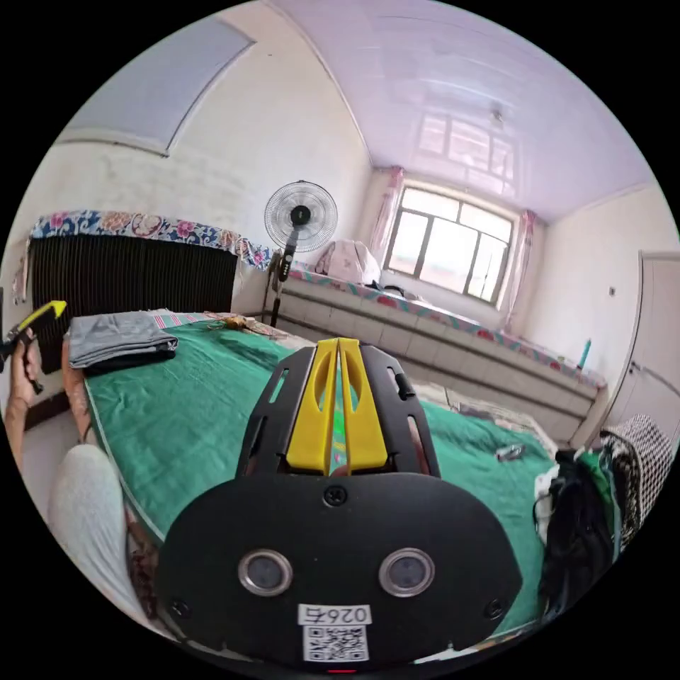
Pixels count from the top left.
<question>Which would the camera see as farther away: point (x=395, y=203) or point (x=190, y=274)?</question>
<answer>point (x=395, y=203)</answer>
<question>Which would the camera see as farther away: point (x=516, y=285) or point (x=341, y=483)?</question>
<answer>point (x=516, y=285)</answer>
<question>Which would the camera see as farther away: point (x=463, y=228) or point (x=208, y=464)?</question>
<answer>point (x=463, y=228)</answer>
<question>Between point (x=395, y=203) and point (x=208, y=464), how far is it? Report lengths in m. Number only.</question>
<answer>4.39</answer>
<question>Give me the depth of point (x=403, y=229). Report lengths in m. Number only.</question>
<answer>3.53</answer>
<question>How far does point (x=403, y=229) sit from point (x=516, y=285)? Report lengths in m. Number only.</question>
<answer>2.49</answer>
